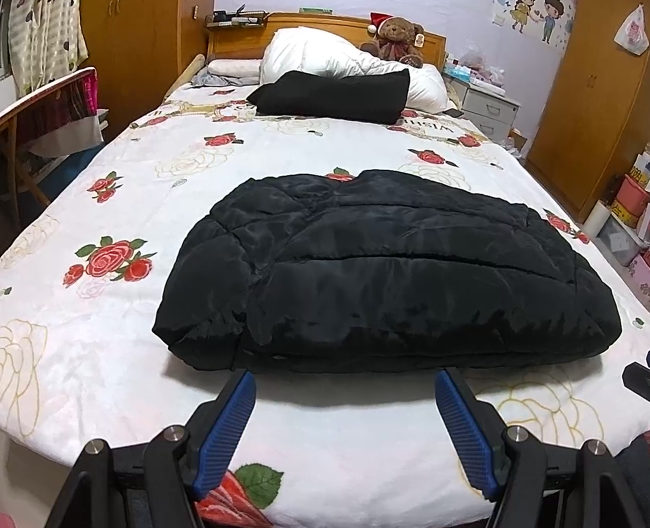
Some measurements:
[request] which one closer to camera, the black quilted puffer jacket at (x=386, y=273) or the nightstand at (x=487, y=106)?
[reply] the black quilted puffer jacket
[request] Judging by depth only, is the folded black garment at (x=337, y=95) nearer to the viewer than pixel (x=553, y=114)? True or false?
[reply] true
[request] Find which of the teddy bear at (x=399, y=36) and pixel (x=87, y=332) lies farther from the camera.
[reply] the teddy bear at (x=399, y=36)
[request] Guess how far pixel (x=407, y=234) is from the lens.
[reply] approximately 23.9 cm
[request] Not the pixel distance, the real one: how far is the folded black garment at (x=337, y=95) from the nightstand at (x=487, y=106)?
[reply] approximately 105.3 cm
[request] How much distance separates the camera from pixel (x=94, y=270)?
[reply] approximately 36.8 cm
